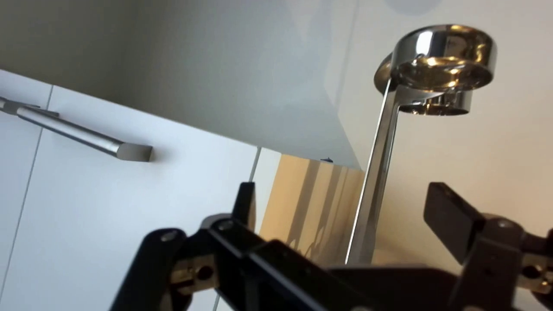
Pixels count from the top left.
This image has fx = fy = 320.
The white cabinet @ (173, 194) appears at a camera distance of 288 millimetres.
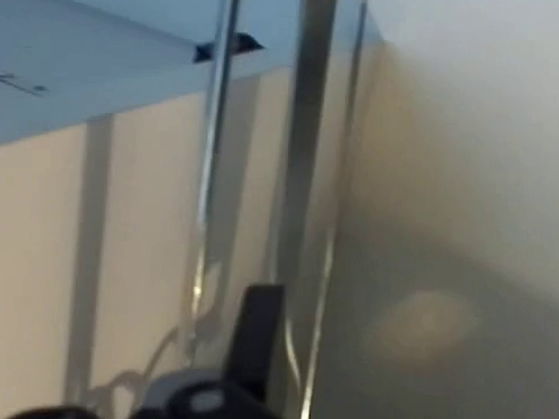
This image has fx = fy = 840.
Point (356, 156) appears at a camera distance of 464 millimetres.
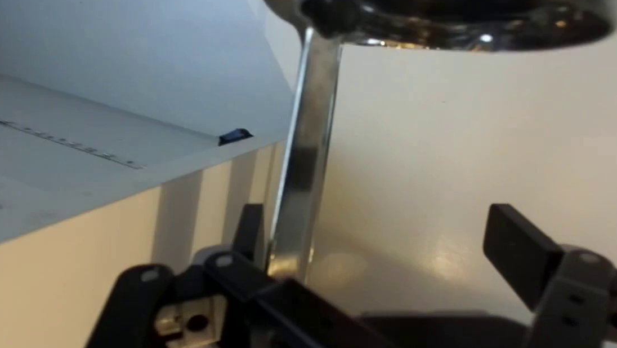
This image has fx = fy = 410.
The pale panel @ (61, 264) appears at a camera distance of 140 millimetres.
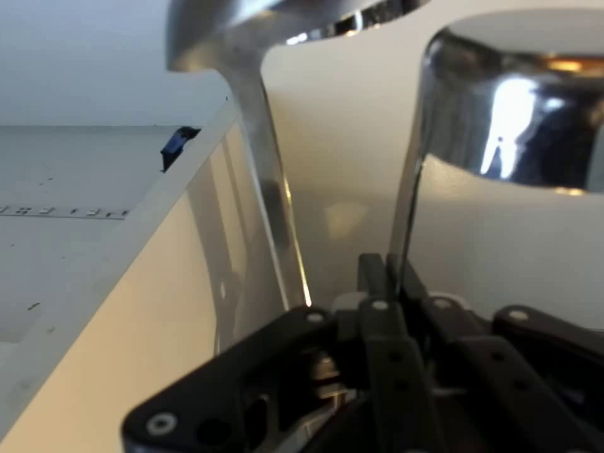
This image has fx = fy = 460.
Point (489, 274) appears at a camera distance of 450 millimetres.
